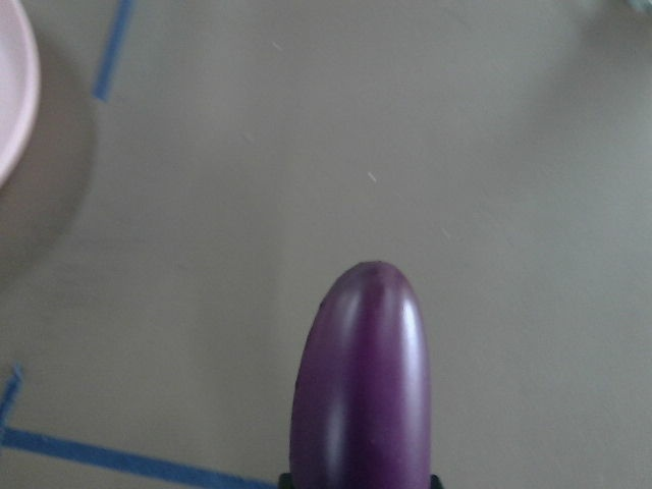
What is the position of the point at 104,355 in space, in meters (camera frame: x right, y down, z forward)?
(-0.128, 0.062, 0.273)

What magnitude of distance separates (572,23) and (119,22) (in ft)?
1.094

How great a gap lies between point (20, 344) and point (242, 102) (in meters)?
0.200

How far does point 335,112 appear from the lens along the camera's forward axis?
0.324 meters

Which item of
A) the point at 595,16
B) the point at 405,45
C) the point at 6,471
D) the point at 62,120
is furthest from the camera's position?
the point at 595,16

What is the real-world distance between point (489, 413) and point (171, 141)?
0.858ft

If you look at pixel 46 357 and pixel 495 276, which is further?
pixel 495 276

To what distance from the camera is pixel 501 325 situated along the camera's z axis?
0.980 ft

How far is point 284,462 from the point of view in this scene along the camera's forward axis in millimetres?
267

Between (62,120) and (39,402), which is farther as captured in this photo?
(62,120)

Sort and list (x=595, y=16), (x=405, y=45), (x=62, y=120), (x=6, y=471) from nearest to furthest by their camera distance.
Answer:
1. (x=6, y=471)
2. (x=62, y=120)
3. (x=405, y=45)
4. (x=595, y=16)

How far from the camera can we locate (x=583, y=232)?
32.0cm

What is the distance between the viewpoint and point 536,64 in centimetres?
35.0

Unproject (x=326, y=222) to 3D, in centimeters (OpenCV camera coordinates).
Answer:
(0.0, -1.6, 30.4)

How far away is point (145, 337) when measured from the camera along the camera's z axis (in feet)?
0.908

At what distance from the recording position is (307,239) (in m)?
0.300

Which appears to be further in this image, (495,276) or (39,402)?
(495,276)

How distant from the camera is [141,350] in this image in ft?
0.902

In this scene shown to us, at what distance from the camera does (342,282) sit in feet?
0.569

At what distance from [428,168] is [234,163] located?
129mm

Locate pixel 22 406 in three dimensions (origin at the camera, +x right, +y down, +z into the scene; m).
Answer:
(-0.168, 0.089, 0.262)

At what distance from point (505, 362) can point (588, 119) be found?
188mm

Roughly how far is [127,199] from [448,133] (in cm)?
21.6
